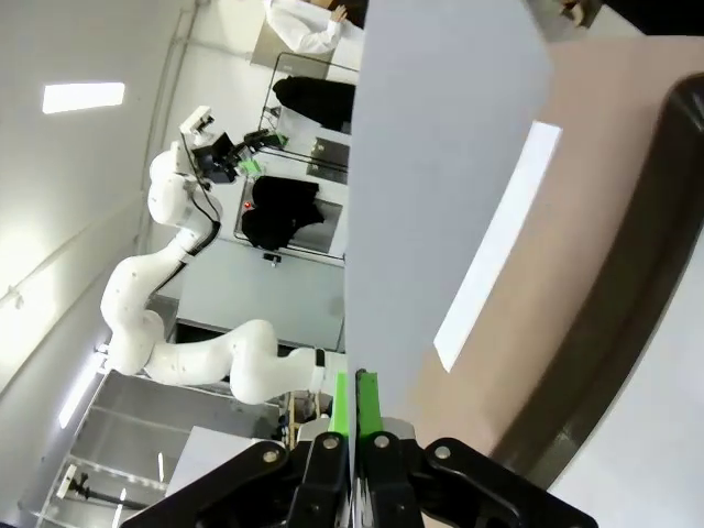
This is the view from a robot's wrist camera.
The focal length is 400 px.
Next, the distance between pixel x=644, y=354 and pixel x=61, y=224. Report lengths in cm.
326.2 cm.
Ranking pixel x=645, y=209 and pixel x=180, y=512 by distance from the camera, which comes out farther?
Pixel x=645, y=209.
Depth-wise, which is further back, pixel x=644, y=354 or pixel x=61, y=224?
Pixel x=61, y=224.
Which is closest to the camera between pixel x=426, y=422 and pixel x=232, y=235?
Pixel x=426, y=422.
